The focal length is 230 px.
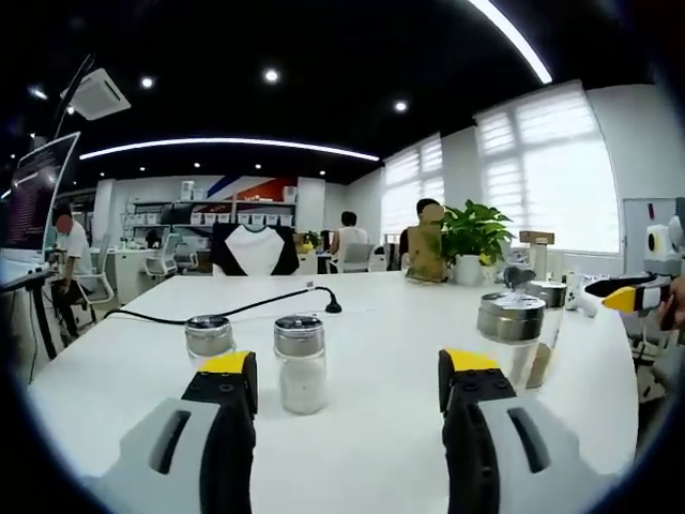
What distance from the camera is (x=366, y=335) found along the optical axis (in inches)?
14.49

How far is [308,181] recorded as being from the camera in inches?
204.53

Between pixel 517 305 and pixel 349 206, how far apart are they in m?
5.83

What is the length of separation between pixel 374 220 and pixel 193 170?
14.319 feet

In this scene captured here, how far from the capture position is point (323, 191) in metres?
5.37

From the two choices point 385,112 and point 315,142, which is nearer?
point 385,112

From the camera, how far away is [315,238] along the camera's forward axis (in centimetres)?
316.1

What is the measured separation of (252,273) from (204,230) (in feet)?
13.53

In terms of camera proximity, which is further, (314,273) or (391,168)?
(391,168)

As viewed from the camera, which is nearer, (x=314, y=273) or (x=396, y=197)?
(x=314, y=273)

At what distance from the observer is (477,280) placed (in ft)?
2.62

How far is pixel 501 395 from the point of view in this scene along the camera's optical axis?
6.1 centimetres

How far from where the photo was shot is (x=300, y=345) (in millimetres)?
164

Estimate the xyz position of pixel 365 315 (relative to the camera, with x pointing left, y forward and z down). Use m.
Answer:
(-0.034, 0.486, 0.136)

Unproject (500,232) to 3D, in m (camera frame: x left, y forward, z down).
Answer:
(-0.619, 0.776, -0.087)

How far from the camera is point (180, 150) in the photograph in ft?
10.98

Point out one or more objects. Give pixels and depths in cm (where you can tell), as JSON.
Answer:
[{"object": "metal cap", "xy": [512, 341], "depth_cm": 10.9}, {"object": "white table", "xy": [376, 332], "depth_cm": 38.5}, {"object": "short metal-capped jar", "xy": [209, 336], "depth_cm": 14.2}, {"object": "black cable", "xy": [230, 311]}]

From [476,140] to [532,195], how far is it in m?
1.05
